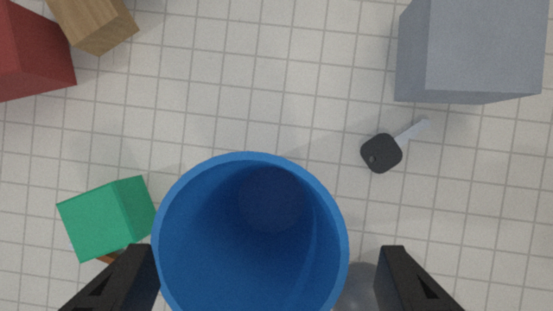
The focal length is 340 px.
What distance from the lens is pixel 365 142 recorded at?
213mm

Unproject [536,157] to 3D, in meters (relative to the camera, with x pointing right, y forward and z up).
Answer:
(0.161, 0.210, -0.001)

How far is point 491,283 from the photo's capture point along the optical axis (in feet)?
0.707

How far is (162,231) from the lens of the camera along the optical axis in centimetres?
12.1

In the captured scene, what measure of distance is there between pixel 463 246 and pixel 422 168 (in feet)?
0.183

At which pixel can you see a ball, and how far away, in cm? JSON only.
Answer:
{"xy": [358, 288], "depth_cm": 18.5}

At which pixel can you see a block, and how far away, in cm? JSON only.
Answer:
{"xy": [108, 217], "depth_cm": 19.1}

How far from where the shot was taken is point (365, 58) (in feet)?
0.701

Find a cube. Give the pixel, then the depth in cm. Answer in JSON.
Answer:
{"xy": [470, 51], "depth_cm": 15.9}

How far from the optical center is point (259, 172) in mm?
217

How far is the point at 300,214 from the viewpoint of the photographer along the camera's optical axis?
8.54 inches

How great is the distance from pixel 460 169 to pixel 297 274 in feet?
0.426

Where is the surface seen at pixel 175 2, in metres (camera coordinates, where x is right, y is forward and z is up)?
(-0.065, 0.220, 0.099)

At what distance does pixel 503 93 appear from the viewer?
163mm

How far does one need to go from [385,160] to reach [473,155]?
55 millimetres

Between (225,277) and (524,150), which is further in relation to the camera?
(524,150)

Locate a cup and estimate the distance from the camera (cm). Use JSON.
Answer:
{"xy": [250, 238], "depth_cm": 20.3}

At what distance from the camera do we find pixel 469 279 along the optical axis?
21.6 centimetres

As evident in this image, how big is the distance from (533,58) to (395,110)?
0.074 metres

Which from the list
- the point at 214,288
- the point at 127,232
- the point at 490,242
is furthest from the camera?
the point at 490,242

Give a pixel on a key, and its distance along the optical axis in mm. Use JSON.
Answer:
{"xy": [389, 148], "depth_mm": 212}

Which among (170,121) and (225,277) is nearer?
(225,277)
